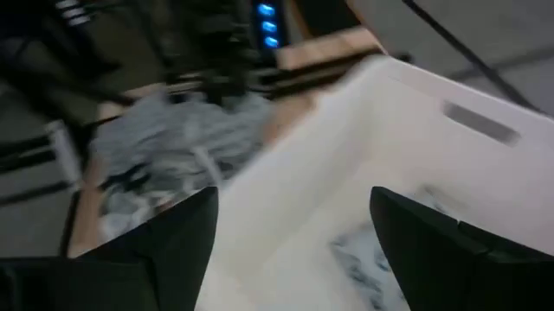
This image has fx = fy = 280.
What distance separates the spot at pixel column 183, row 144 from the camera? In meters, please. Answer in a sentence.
From where the picture was taken, the spot at pixel column 183, row 144 is about 0.519 m away.

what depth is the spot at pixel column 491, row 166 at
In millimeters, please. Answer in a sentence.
Looking through the camera, the spot at pixel column 491, row 166 is about 368 mm away.

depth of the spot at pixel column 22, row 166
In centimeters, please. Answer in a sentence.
The spot at pixel column 22, row 166 appears at a camera distance of 68.9 cm.

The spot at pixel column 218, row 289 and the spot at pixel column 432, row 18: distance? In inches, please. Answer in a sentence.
The distance of the spot at pixel column 218, row 289 from the spot at pixel column 432, row 18 is about 102.5 in.

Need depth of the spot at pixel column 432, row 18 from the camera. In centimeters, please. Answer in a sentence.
The spot at pixel column 432, row 18 sits 224.6 cm from the camera.

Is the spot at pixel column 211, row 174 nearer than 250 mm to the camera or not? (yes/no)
No.

